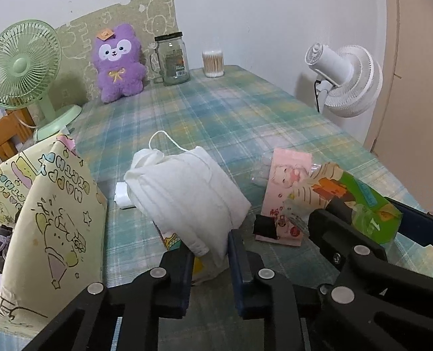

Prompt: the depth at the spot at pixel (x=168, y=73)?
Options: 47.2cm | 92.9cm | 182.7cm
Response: 47.2cm

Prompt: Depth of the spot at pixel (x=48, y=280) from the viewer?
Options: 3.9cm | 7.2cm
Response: 7.2cm

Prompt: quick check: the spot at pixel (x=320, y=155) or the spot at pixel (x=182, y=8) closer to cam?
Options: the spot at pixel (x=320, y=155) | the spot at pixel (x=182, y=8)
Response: the spot at pixel (x=320, y=155)

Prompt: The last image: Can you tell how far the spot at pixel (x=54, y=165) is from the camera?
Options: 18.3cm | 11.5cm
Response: 11.5cm

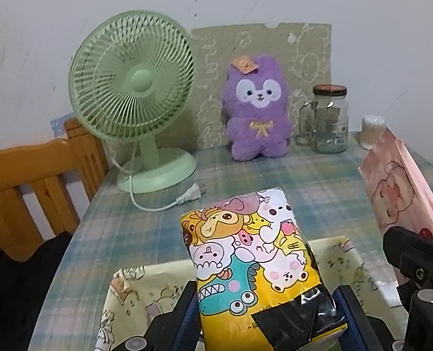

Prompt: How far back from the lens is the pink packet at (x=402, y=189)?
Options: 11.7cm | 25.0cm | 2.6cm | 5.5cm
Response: 11.7cm

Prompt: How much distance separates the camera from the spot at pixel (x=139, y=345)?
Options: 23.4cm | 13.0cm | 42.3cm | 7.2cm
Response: 7.2cm

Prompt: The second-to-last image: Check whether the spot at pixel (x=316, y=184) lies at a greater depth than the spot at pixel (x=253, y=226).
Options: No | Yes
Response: No

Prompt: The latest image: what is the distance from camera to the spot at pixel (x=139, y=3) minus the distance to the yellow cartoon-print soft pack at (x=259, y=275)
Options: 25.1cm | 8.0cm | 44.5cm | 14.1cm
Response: 44.5cm

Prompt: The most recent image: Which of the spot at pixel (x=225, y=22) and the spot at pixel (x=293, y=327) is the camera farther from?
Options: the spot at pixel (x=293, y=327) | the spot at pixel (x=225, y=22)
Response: the spot at pixel (x=225, y=22)

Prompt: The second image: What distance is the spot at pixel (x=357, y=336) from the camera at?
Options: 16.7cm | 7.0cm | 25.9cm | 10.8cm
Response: 7.0cm

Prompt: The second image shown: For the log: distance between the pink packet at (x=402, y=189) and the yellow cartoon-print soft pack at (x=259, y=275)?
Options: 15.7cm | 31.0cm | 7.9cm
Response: 7.9cm

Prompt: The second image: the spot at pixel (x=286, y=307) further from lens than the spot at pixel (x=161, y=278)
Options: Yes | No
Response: No

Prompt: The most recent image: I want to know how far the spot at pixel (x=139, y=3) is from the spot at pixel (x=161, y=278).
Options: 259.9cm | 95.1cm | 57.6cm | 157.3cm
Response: 57.6cm

